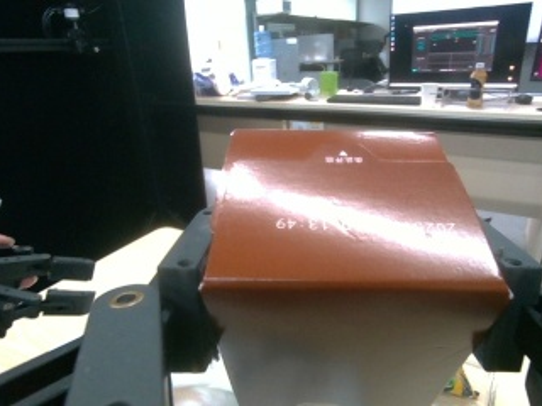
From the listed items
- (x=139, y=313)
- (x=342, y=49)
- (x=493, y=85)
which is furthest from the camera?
(x=342, y=49)

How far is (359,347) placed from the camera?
7.8 cm

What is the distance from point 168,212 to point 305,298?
5.683 ft

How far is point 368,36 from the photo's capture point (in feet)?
11.778

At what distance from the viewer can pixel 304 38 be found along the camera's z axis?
3.881 metres

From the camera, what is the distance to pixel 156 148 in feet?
5.319

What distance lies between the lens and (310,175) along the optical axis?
0.288ft

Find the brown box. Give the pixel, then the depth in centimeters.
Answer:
(348, 229), 7.5 centimeters

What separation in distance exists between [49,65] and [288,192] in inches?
60.76

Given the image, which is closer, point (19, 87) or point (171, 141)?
point (19, 87)

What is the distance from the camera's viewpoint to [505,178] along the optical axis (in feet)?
4.604

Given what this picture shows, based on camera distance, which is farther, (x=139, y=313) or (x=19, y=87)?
(x=19, y=87)

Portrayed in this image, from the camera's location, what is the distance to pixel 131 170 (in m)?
1.662

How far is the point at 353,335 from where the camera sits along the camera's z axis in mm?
75

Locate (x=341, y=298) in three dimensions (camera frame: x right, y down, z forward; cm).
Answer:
(1.3, 1.7, 6.7)

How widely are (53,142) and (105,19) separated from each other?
1.644ft

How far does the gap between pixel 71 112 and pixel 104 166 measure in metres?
0.234

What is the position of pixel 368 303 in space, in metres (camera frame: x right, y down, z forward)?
(0.018, 0.019, 0.067)
